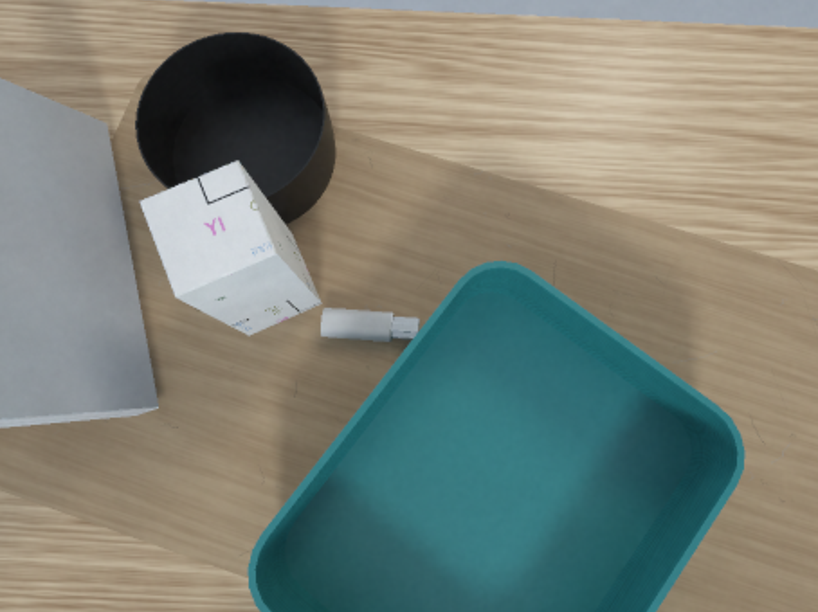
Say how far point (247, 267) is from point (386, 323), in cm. approximately 11.2 centimetres
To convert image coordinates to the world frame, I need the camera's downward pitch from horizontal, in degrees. approximately 79°
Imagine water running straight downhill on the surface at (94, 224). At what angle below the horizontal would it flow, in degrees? approximately 70°
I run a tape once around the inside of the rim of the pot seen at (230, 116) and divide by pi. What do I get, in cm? approximately 10.1 centimetres
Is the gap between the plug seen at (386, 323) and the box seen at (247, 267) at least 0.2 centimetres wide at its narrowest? yes
